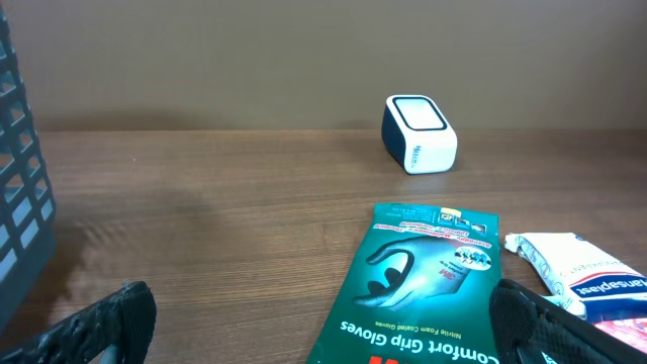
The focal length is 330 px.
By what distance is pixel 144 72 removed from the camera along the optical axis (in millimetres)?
531

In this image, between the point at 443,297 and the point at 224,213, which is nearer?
the point at 443,297

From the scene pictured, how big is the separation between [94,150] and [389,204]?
1.505 feet

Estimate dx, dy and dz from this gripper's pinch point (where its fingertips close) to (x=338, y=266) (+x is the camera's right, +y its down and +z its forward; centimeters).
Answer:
(1.4, 5.2, 24.2)

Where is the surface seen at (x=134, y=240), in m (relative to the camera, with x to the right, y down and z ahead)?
(-0.205, 0.062, 0.350)

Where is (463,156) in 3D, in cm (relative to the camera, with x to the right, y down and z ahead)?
(24.3, -4.7, 57.8)

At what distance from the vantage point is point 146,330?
3.52 inches

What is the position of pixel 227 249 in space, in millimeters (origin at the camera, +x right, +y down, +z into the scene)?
(-104, 71, 349)

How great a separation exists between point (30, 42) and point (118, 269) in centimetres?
41.3

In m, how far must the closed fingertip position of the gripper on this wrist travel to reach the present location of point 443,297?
0.214

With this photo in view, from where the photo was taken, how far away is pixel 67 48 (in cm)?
49.5

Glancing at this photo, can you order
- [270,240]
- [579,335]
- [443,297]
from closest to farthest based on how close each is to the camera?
[579,335] < [443,297] < [270,240]

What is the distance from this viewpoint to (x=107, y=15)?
480 mm

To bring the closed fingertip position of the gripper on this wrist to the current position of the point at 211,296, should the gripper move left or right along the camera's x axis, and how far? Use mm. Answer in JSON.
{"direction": "left", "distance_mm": 102}

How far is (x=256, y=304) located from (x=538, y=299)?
25.4cm

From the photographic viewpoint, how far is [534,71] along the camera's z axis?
2.101 ft

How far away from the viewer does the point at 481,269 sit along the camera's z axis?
0.295m

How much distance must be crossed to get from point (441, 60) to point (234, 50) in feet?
1.205

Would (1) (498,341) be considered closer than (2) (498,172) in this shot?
Yes

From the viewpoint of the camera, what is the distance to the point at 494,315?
0.091 m

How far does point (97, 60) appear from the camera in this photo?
0.511 metres

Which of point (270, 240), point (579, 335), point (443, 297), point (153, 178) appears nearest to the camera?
point (579, 335)

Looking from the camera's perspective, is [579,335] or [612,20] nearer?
[579,335]

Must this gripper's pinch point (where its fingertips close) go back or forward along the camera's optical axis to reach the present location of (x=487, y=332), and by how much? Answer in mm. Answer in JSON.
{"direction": "forward", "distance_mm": 148}

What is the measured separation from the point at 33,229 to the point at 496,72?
2.382ft

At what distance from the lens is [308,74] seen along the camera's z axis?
22.70 inches

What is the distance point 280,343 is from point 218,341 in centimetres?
4.9
